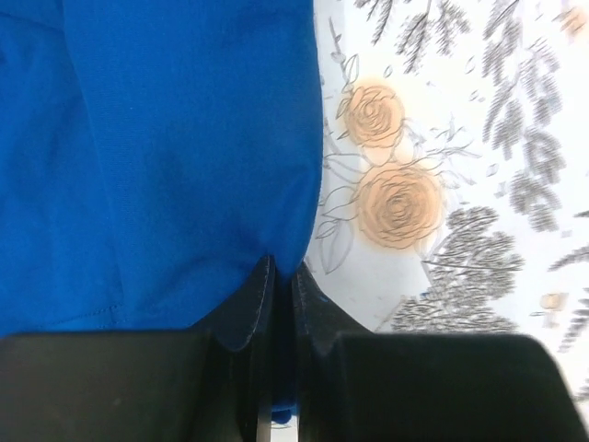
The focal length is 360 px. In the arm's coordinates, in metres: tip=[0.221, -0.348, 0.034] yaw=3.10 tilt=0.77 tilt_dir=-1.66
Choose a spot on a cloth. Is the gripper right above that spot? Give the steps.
Cloth: pixel (160, 122)
Where the gripper would land: (283, 268)
Gap right in the picture ≈ -0.048 m
Gap up in the picture ≈ 0.059 m
Picture right, in the arm's axes = (cos(yaw), sin(yaw)) = (cos(3.10), sin(3.10)) = (-0.999, 0.042)
Picture up, in the arm's axes = (-sin(yaw), cos(yaw)) = (-0.042, -0.999)
Move = gap right × picture right + gap up × picture up = -0.048 × (-0.999, 0.042) + 0.059 × (-0.042, -0.999) = (0.045, -0.061) m
Target = tip + move = (0.221, -0.348) + (0.045, -0.061) = (0.266, -0.409) m
Distance to move = √(0.045² + (-0.061)²) = 0.076 m
Lined up (within 0.02 m)? 0.076 ≥ 0.02, so no
